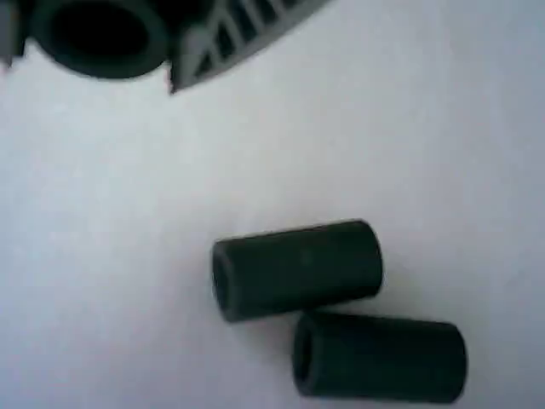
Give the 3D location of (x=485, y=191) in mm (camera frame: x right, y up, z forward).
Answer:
(106, 7, 201)

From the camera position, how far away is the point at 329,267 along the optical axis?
0.611ft

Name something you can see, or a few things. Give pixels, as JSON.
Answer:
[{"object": "black sleeve", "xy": [98, 35]}]

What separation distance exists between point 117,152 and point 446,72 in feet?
0.581

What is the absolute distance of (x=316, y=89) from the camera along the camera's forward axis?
19.5 cm

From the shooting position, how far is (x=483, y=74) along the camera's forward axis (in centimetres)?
18.7

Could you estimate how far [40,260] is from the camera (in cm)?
23.2

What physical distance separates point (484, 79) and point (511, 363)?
0.162 metres

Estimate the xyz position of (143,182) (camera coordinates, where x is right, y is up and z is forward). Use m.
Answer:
(-0.078, 0.012, 0.216)

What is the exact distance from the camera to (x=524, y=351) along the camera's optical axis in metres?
0.222

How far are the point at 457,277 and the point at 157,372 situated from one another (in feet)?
0.628

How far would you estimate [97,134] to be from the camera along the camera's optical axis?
8.33 inches

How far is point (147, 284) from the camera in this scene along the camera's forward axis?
0.758 feet

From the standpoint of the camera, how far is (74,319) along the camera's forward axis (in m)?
0.240

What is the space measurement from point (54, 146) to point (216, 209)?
0.097 meters
